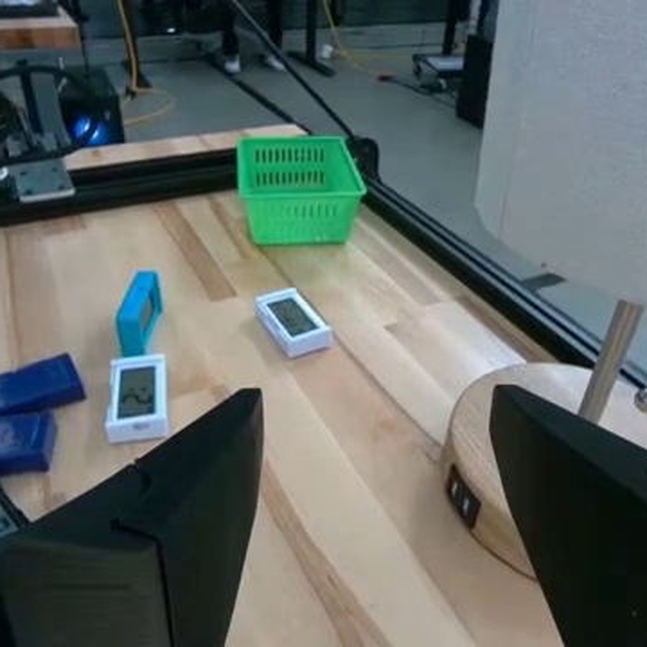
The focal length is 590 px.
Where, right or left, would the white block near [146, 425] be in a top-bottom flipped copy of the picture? left
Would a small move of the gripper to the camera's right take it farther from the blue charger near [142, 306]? yes
